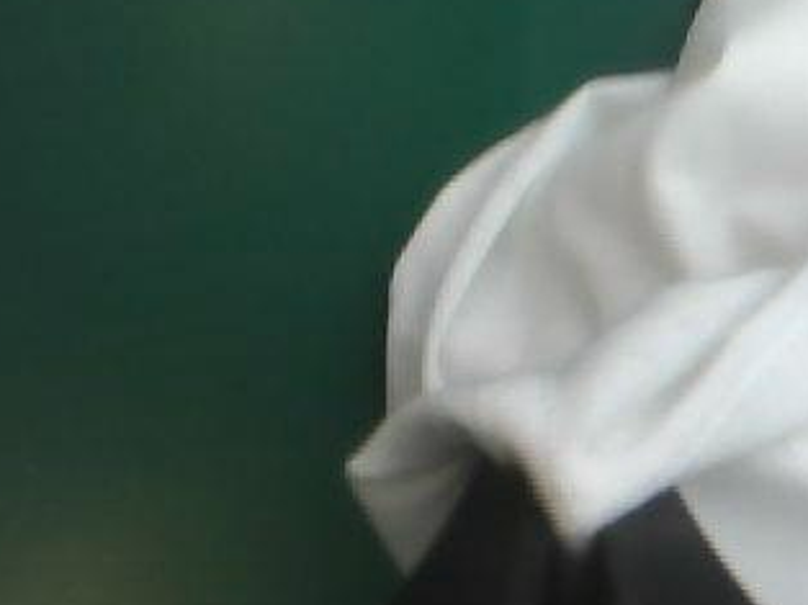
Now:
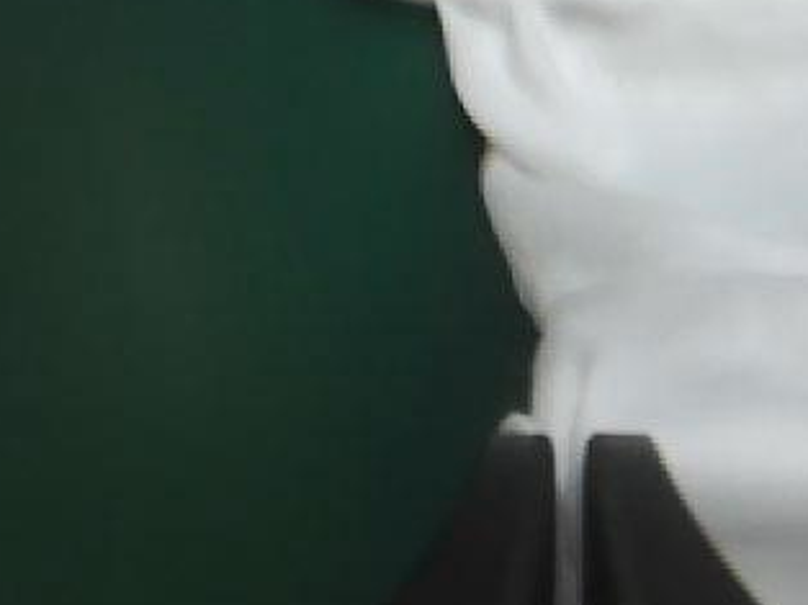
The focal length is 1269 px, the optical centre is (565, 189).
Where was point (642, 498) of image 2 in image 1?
on the gripper
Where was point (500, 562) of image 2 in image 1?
on the gripper
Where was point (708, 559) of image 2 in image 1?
on the gripper
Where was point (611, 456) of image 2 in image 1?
on the gripper
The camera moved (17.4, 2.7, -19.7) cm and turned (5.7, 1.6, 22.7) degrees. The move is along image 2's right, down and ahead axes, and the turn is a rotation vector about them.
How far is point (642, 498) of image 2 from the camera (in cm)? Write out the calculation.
Match in image 1: it moves with the camera, so can't triangulate
Estimated depth ≈ 10.1 cm
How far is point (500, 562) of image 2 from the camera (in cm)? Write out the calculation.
Match in image 1: it moves with the camera, so can't triangulate
Estimated depth ≈ 9.1 cm
